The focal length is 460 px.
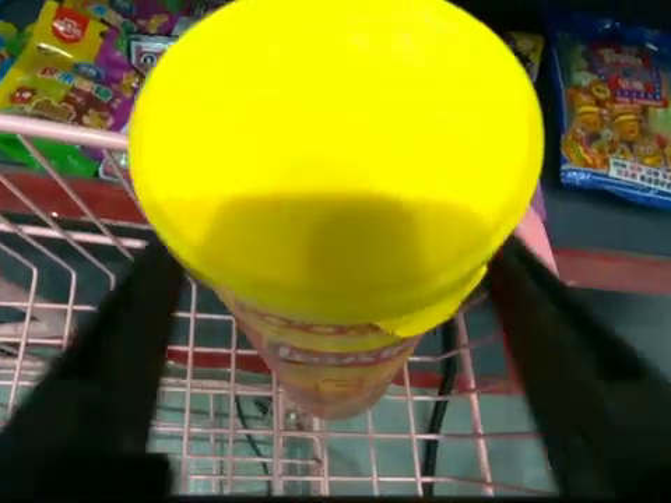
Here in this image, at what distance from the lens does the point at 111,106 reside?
1.375ft

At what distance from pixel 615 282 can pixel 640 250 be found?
38 mm

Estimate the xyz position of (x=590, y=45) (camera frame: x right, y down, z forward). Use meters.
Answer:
(0.283, -0.230, 0.528)

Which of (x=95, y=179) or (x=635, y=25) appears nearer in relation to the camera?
(x=95, y=179)

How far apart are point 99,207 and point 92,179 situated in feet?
0.085

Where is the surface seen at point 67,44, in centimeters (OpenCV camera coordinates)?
(-26.4, -20.6, 43.1)

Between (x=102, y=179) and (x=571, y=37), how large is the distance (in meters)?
0.523

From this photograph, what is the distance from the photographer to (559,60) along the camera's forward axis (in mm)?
505

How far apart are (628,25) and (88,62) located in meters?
0.602

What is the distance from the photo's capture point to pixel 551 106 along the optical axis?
1.635ft

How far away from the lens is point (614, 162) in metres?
0.462

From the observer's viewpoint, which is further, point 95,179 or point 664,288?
point 664,288

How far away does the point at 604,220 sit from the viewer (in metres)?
0.470

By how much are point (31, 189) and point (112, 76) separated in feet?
0.447

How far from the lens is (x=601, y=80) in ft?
1.649

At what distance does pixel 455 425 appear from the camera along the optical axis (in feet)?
3.005

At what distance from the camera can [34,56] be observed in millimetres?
416

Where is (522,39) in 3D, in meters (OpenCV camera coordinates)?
(0.207, -0.235, 0.521)

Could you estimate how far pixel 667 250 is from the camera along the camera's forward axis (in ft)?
1.547
